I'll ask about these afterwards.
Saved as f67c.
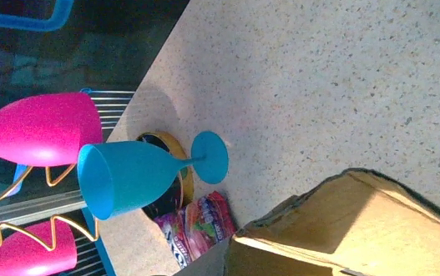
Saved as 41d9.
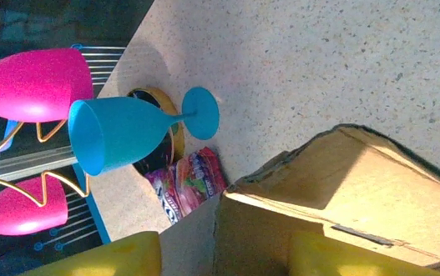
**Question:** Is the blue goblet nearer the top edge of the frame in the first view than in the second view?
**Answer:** no

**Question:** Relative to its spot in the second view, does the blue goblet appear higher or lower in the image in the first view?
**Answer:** lower

